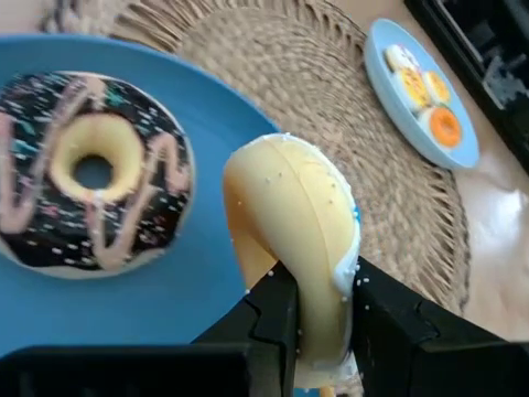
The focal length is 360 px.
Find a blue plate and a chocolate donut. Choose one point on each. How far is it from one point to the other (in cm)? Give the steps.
Blue plate: at (2, 309), depth ≈ 11.9 cm
Chocolate donut: at (76, 232), depth ≈ 12.1 cm
Offset in the image plane ≈ 3.6 cm
Depth offset = 12.1 − 11.9 = 0.2 cm
Straight-line distance = √(offset in the image plane² + depth offset²) = √(3.6² + 0.2²) = 3.6 cm
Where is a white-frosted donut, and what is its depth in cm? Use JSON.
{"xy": [292, 210], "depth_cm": 8.8}
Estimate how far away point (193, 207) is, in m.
0.17
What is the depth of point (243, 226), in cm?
10.7
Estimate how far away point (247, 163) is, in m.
0.10
